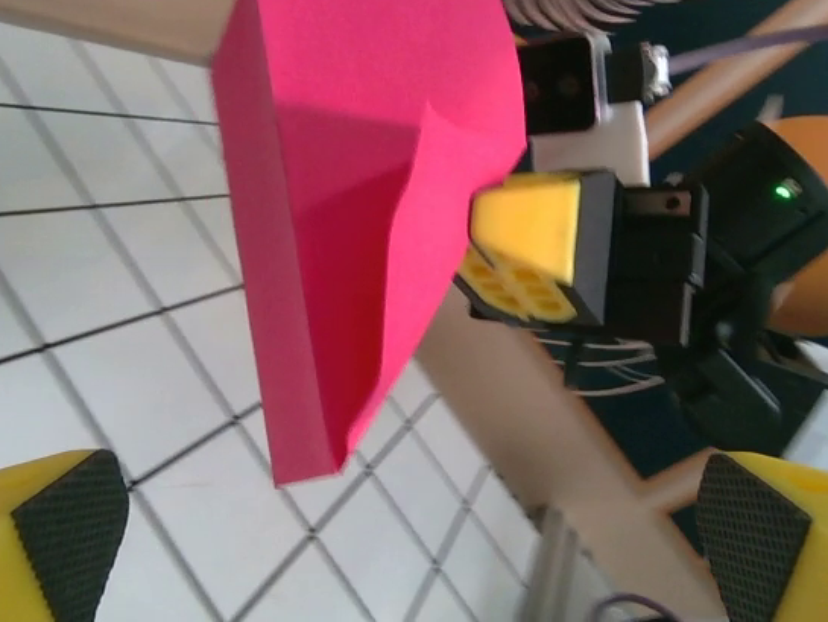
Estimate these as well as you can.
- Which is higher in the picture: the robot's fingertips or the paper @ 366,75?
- The paper @ 366,75 is higher in the picture.
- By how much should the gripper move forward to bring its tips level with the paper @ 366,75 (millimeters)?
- 104 mm along the approach axis.
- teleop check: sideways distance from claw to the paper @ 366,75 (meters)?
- It comes to 0.012 m to the left.
